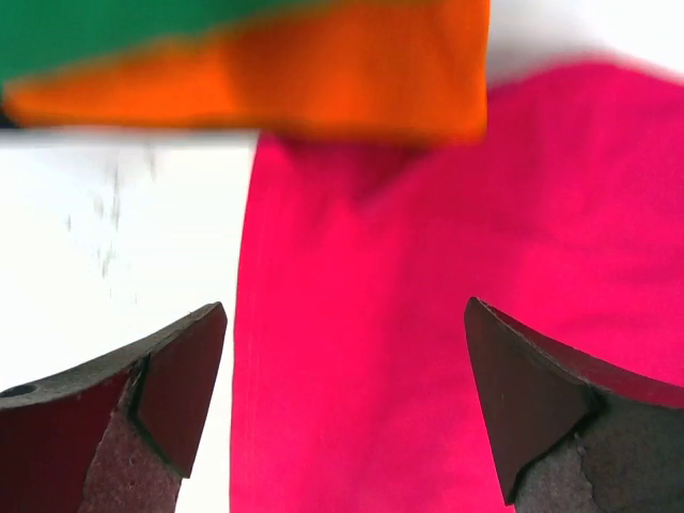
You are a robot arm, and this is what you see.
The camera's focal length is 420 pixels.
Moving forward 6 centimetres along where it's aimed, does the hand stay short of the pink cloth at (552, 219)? Yes.
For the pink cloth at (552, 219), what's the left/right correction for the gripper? 5.3 inches right.
